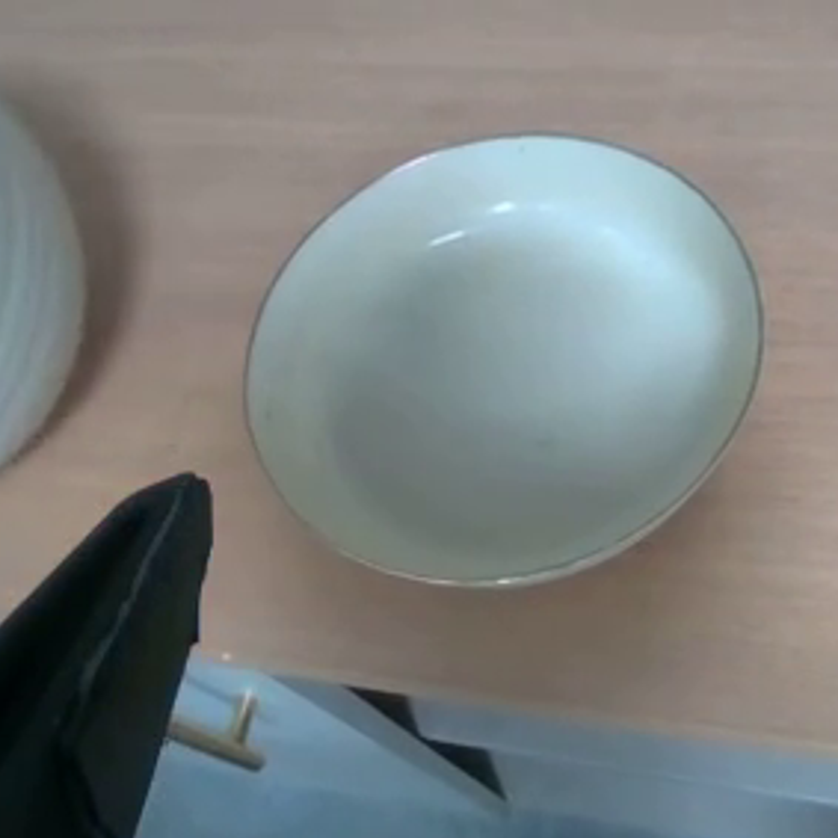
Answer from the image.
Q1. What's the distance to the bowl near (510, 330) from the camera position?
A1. 294 millimetres

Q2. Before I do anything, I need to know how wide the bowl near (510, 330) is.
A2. 141 millimetres

